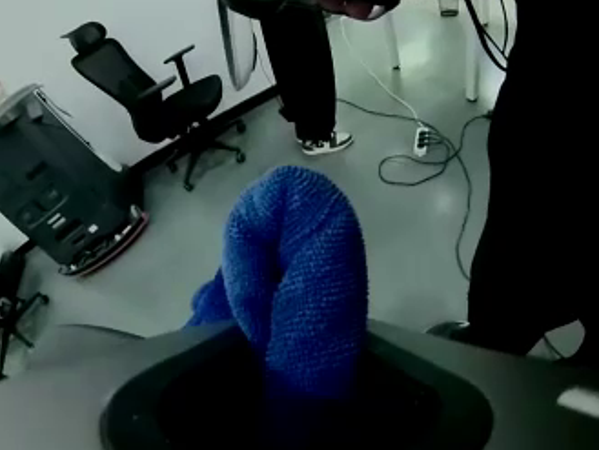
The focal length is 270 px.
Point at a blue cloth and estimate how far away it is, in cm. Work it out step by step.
Location: (294, 277)
Opposite edges: (264, 360), (339, 190)
Span in pixels = sqrt((339 - 264)^2 + (360 - 190)^2) = 186 px
Real span ≈ 6.5 cm
Distance = focal length * real span / span in pixels = 270 * 6.5 / 186 = 9.4 cm
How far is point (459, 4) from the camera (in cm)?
219.3
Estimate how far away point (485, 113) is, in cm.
128.5
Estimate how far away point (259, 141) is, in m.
1.819
